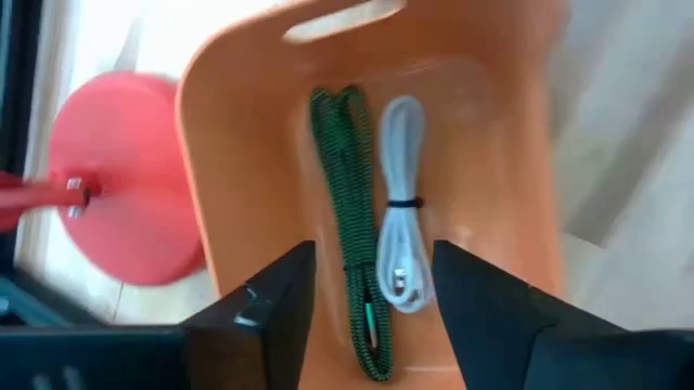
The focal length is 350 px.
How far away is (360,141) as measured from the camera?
19.6cm

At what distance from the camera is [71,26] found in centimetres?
26.1

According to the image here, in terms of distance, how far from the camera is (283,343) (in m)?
0.07

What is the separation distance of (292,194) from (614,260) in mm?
176

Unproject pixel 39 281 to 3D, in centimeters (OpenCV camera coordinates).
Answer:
(-28.0, 7.5, 31.3)

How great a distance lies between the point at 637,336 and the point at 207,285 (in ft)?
0.86

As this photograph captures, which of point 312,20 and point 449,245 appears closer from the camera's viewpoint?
point 449,245

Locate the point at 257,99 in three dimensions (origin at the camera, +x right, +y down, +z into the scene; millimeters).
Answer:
(-47, -51, 180)

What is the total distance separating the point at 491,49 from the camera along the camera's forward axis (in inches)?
6.10

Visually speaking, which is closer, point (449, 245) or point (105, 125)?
point (449, 245)

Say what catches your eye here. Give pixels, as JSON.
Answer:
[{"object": "coiled white cable", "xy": [400, 206]}, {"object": "folded green braided cord", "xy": [349, 206]}]

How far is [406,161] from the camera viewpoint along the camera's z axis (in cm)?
18.1

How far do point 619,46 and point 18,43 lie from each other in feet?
1.30

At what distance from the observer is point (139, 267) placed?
0.25 metres

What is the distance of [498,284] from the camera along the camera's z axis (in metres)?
0.08

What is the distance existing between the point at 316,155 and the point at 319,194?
24mm

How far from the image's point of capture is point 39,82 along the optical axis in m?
0.28

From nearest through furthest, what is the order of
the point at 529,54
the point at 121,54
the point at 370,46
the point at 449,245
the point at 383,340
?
the point at 449,245 < the point at 529,54 < the point at 370,46 < the point at 383,340 < the point at 121,54
